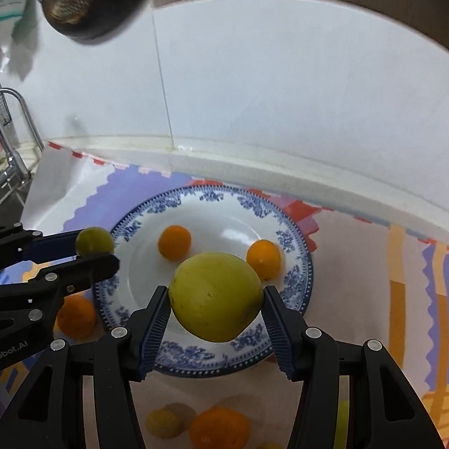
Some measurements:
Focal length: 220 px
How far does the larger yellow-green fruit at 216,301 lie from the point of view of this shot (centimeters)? It's about 9.2 centimeters away.
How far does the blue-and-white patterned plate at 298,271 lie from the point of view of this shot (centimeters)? It's about 19.2 centimeters away.
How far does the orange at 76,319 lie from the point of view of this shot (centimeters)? It's about 15.0 centimeters away.
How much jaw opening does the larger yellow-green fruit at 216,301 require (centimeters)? About 4.5 centimeters, judging by the image.
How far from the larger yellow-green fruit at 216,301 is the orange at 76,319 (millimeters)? Somewhere around 141 millimeters.
